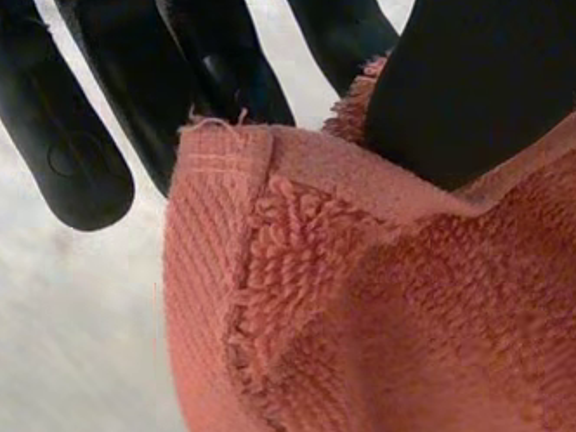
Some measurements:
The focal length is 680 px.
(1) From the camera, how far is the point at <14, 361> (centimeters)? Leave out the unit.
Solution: 54.5
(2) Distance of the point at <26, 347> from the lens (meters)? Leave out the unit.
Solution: 0.550
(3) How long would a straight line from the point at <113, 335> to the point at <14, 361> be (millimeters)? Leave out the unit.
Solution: 82
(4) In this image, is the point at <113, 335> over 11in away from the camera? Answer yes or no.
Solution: yes
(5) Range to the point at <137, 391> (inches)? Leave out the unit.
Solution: 20.9
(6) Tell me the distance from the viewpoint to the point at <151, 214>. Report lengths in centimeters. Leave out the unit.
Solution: 60.7
